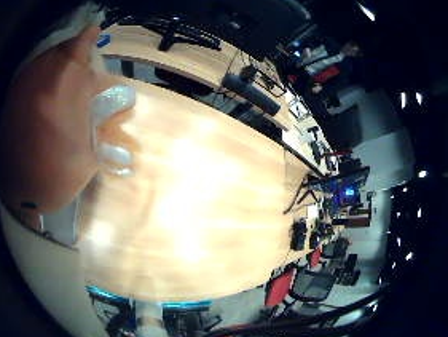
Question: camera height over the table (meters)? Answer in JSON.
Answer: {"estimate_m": 0.362}

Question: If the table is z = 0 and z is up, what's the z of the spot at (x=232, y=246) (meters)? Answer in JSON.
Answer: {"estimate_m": 0.000}

